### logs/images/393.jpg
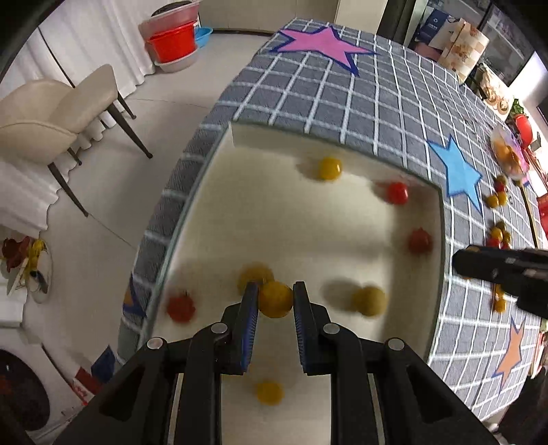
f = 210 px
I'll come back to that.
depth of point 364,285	15.8 cm
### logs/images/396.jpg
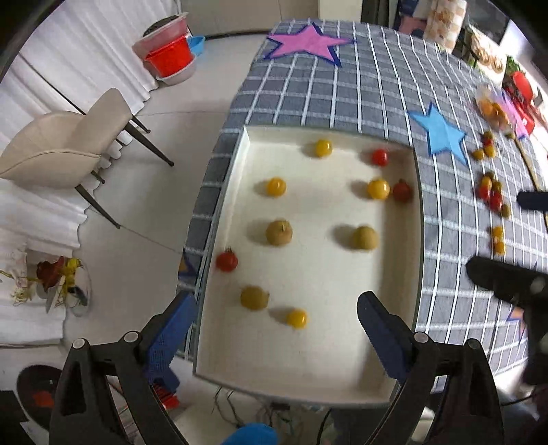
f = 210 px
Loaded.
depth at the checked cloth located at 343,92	26.4 cm
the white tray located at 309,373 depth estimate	18.5 cm
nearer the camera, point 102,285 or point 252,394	point 252,394
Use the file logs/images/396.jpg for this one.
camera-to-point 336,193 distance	22.6 cm
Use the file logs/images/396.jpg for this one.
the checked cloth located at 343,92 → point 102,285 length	133.4 cm
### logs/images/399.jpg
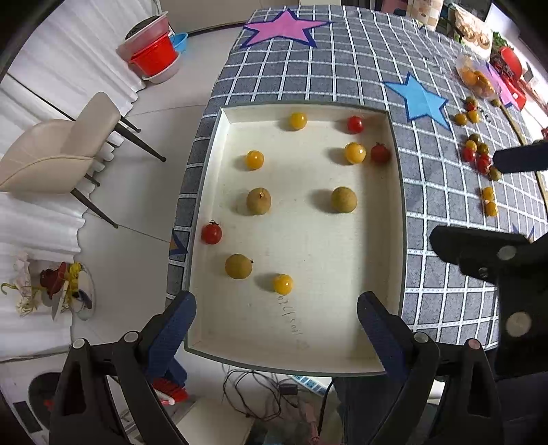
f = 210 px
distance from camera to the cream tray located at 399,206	18.5 cm
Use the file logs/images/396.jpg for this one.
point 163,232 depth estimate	86.2 cm
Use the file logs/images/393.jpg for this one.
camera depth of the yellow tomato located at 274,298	11.1 cm
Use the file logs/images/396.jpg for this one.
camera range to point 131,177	97.4 cm
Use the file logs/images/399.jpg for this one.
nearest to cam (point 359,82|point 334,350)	point 334,350
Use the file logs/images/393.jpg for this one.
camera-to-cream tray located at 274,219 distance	17.1 cm
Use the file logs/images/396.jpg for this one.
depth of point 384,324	7.5 cm
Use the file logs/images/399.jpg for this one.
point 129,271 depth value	86.5 cm
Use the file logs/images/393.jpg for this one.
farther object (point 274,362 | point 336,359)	point 274,362
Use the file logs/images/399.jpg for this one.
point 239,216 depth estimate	22.8 cm
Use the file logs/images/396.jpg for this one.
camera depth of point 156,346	6.4 cm
